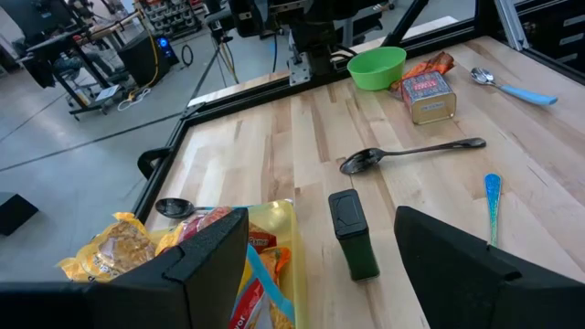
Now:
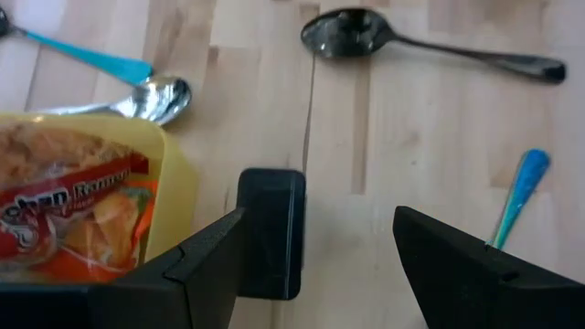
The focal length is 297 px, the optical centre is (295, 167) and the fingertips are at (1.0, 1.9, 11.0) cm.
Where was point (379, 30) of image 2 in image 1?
[379, 155]
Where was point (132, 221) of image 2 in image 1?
[274, 263]
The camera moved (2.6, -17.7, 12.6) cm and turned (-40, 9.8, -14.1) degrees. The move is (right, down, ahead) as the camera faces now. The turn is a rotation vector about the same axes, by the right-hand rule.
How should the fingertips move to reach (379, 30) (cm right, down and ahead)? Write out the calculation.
Match in image 1: (379, 155)
Lens distortion: small
Corrected for the turn = (379, 155) rotated by (40, -9.8, 14.1) degrees = (373, -70)
Parallax in y = -70 − 30 = -100 px
Pixels from centre = -70 − 167 = -237 px
Depth = (focal length × move down − pixels from centre × move ahead) / parallax = (297 × (-17.7) − (-237) × 12.6) / (-100) = (-5256.9 − (-2986.2)) / (-100) = -2270.7 / (-100) = 22.7 cm
Right of the camera = (x − centre x) × depth / focal length = (379 − 295) × 22.7 / 297 = 6.4 cm
Down from the camera = (y − centre y) × depth / focal length = (30 − 167) × 22.7 / 297 = -10.5 cm
Offset = (right, down, depth) − fingertips = (6.4, -10.5, 22.7) − (1.0, 1.9, 11.0) = (5.4, -12.4, 11.7) cm
Between the fingers? no
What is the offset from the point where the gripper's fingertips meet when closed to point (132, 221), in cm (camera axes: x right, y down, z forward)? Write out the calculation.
Match in image 1: (274, 263)
Lens distortion: small
Corrected for the turn = (274, 263) rotated by (40, -9.8, 14.1) degrees = (222, 32)
Parallax in y = 32 − 221 = -189 px
Pixels from centre = 32 − 167 = -135 px
Depth = (focal length × move down − pixels from centre × move ahead) / parallax = (297 × (-17.7) − (-135) × 12.6) / (-189) = (-5256.9 − (-1701)) / (-189) = -3555.9 / (-189) = 18.8 cm
Right of the camera = (x − centre x) × depth / focal length = (132 − 295) × 18.8 / 297 = -10.3 cm
Down from the camera = (y − centre y) × depth / focal length = (221 − 167) × 18.8 / 297 = 3.4 cm
Offset = (right, down, depth) − fingertips = (-10.3, 3.4, 18.8) − (1.0, 1.9, 11.0) = (-11.3, 1.5, 7.8) cm
Between the fingers? no
